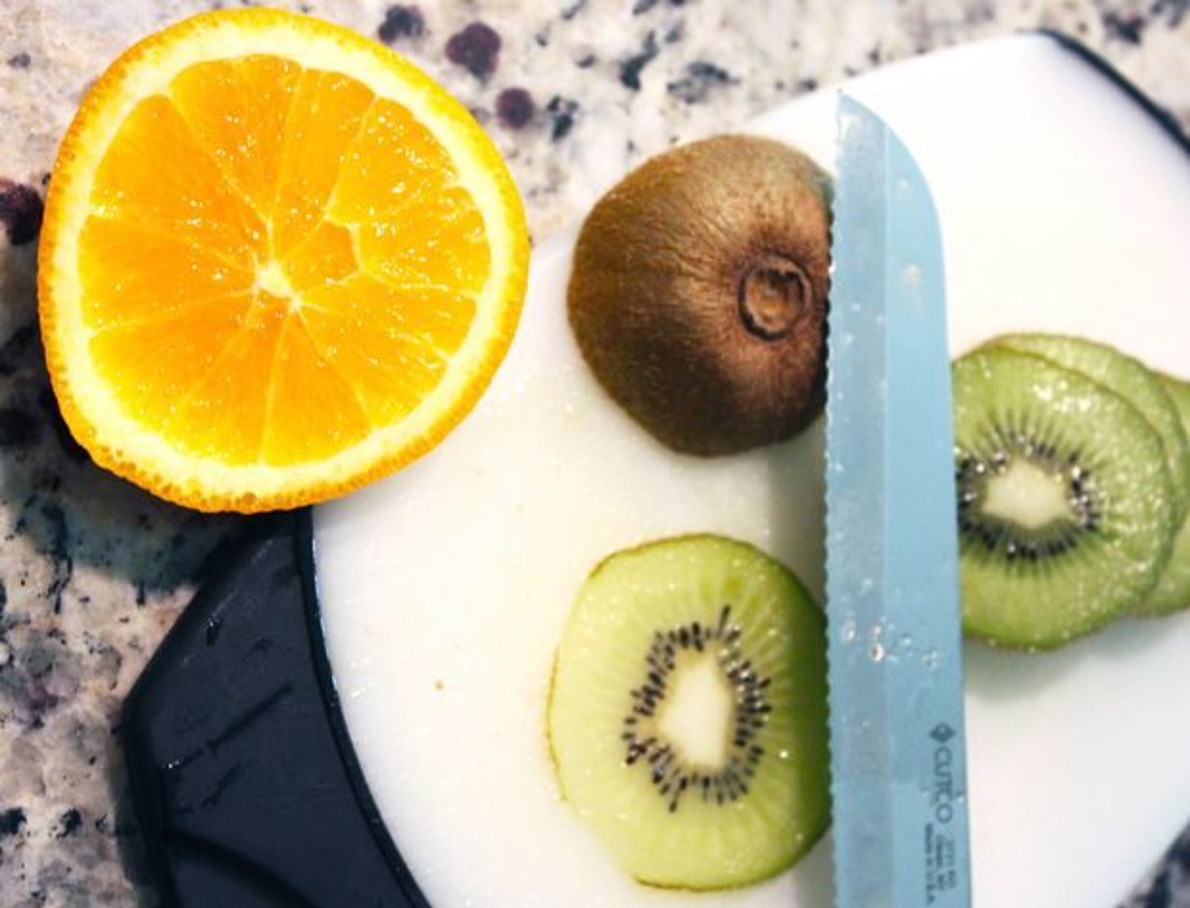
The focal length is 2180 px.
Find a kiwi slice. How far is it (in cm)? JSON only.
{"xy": [695, 713], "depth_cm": 33.5}
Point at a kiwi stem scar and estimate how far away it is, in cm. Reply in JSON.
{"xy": [774, 296], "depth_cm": 31.9}
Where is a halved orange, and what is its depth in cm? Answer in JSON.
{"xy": [273, 263], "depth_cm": 31.4}
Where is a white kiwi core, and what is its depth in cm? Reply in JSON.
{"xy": [699, 713], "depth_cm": 33.5}
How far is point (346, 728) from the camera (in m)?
0.335
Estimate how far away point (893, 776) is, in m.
0.328
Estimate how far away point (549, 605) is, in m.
0.339
